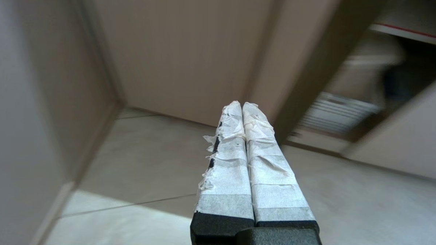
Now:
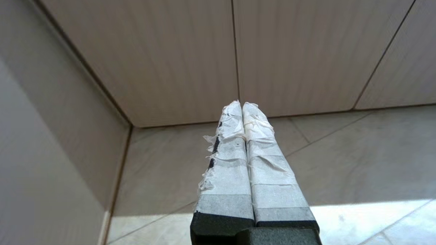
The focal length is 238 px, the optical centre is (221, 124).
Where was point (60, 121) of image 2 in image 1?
[49, 79]
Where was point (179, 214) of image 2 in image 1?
[145, 207]
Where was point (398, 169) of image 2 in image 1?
[365, 227]
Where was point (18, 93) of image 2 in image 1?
[10, 37]
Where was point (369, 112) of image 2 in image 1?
[356, 163]
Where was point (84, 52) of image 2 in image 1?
[98, 14]
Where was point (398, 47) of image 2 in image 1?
[408, 116]
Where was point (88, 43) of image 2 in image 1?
[106, 7]
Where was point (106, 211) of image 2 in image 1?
[69, 182]
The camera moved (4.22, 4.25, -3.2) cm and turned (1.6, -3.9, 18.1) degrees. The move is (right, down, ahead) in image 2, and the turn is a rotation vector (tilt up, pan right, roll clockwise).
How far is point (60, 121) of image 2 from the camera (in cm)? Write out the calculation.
Match in image 1: (49, 79)
Lens distortion: small
Corrected for the turn = (49, 79) rotated by (-1.6, 3.9, -18.1) degrees = (69, 138)
Parallax in y = 138 - 121 = 17 px
Pixels from centre = 138 - 124 = 14 px
Depth = (focal length * move down - pixels from centre * move ahead) / parallax = (238 * 4.25 - 14 * (-3.2)) / 17 = (1011.5 - (-44.8)) / 17 = 1056.3 / 17 = 62.1 cm
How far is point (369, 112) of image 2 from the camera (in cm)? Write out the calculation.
Match in image 1: (356, 163)
Lens distortion: small
Corrected for the turn = (356, 163) rotated by (-1.6, 3.9, -18.1) degrees = (385, 123)
Parallax in x = 385 - 369 = 16 px
Pixels from centre = 385 - 221 = 164 px
Depth = (focal length * move right - pixels from centre * move ahead) / parallax = (238 * 4.22 - 164 * (-3.2)) / 16 = (1004.36 - (-524.8)) / 16 = 1529.16 / 16 = 95.6 cm
